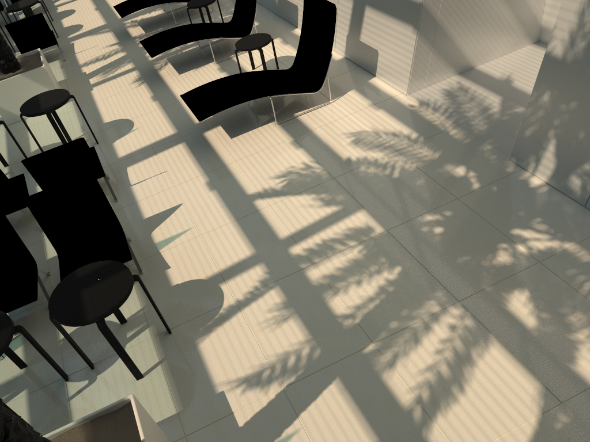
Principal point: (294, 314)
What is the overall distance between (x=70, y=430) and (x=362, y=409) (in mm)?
2011

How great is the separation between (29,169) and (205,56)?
4.54 meters

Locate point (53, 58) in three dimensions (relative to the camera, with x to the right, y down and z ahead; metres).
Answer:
(-4.90, -5.18, 10.17)

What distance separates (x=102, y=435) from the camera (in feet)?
10.6

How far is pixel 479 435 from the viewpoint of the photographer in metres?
3.41

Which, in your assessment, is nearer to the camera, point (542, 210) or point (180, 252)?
point (542, 210)

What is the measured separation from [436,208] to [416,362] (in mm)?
1892

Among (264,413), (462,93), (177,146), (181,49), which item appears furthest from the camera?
(181,49)

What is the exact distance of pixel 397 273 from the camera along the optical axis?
454 centimetres

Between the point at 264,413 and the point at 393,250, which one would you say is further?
the point at 393,250

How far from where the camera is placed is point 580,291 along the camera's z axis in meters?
4.04

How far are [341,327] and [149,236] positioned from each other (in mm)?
2611

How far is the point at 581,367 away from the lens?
3.60m

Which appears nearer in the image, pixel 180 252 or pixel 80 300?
pixel 80 300

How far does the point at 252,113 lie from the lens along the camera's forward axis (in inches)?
279

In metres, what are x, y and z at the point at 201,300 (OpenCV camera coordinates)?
(-0.88, -0.13, 4.77)

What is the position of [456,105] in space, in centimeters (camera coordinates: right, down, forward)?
(200, -260, 624)

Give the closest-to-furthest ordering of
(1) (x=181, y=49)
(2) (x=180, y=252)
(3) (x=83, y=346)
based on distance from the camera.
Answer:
(3) (x=83, y=346)
(2) (x=180, y=252)
(1) (x=181, y=49)

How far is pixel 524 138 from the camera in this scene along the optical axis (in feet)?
16.6

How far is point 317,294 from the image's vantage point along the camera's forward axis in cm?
455

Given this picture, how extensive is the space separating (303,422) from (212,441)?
0.70 metres

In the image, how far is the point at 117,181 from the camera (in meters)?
6.52

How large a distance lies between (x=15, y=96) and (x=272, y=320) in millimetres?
6729
